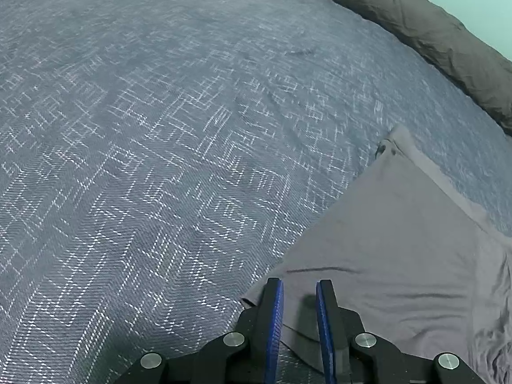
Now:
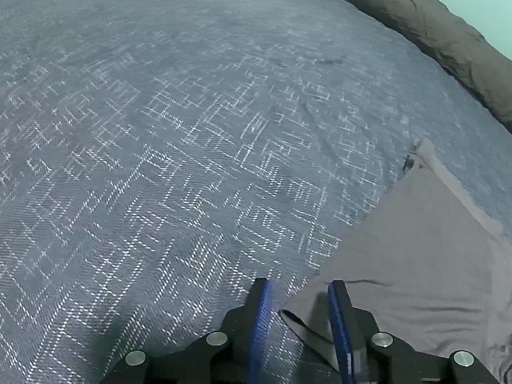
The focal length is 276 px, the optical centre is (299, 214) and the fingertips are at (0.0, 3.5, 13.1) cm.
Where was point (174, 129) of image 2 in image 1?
[138, 126]
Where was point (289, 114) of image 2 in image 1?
[253, 105]
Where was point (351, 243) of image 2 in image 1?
[318, 231]
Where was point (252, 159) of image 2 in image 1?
[214, 151]
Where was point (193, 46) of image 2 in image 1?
[162, 45]
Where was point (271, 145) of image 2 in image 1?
[234, 136]
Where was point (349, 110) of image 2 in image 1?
[317, 99]
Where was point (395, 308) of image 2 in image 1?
[370, 297]
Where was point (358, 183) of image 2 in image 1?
[324, 170]
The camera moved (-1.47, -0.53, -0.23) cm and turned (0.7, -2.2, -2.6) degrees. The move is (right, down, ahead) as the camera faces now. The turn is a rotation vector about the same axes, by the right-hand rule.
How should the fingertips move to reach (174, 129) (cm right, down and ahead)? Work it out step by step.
In image 1: (138, 126)
Lens distortion: too large to triangulate
Depth ≈ 14.5 cm
Right of the camera ≈ -7.3 cm
Down from the camera ≈ -5.0 cm
From the fingertips = (right, down, depth) - fingertips = (-7.3, -5.0, 14.5) - (0.0, 3.5, 13.1) = (-7.3, -8.5, 1.4) cm
Between the fingers? no
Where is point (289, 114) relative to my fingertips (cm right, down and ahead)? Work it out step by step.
In image 1: (253, 105)
Lens distortion: too large to triangulate
Depth ≈ 19.7 cm
Right of the camera ≈ -0.7 cm
Down from the camera ≈ -7.5 cm
From the fingertips = (right, down, depth) - fingertips = (-0.7, -7.5, 19.7) - (0.0, 3.5, 13.1) = (-0.7, -11.0, 6.6) cm
Between the fingers? no
